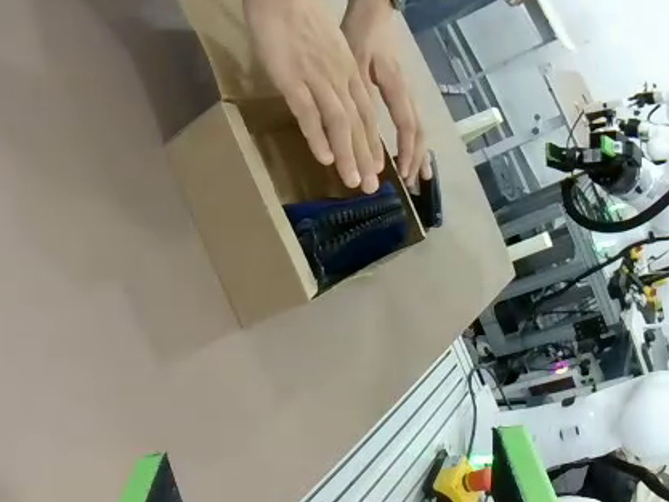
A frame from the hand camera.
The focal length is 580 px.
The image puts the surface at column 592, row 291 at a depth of two hundred thirty centimetres.
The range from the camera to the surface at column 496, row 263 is one hundred two centimetres.
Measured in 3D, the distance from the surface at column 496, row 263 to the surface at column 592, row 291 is one hundred fifty-two centimetres.
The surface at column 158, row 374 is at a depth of forty-three centimetres.
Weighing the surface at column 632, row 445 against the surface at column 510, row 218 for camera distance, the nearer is the surface at column 632, row 445.
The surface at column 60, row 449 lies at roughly thirty-four centimetres from the camera.
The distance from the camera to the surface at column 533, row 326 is two hundred sixty centimetres.
